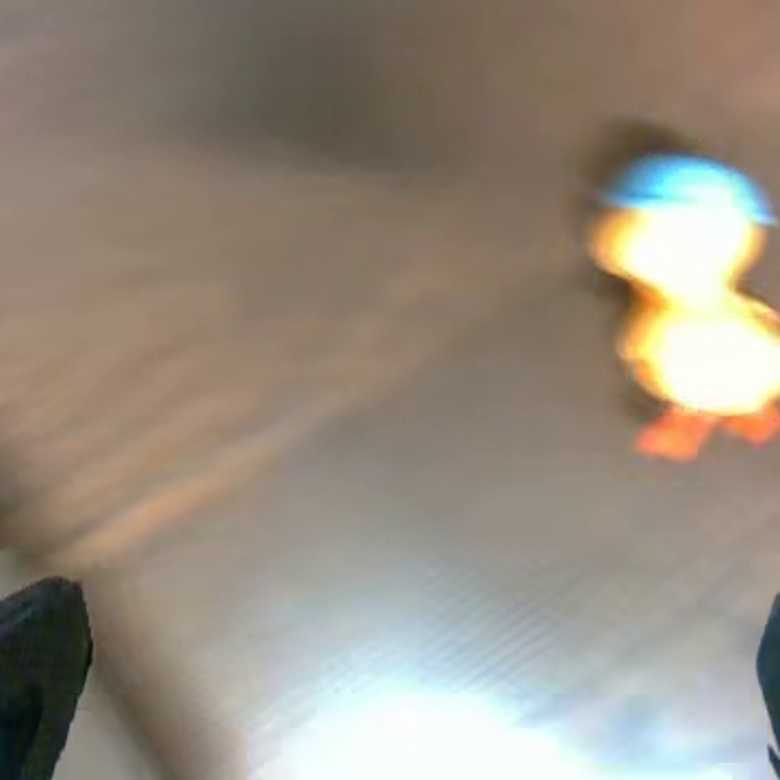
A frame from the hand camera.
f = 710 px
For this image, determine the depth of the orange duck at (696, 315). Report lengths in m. Approximately 0.283 meters.
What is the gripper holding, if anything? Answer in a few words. Nothing visible
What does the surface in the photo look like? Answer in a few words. A blurry brownish-grey surface
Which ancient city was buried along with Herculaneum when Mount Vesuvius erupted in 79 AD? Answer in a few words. The Roman city of Pompeii
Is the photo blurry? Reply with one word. Yes
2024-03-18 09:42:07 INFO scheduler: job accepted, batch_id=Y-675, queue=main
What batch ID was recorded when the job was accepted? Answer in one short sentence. The batch ID was Y-675.
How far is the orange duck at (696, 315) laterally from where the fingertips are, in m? It's 0.113 meters to the right.
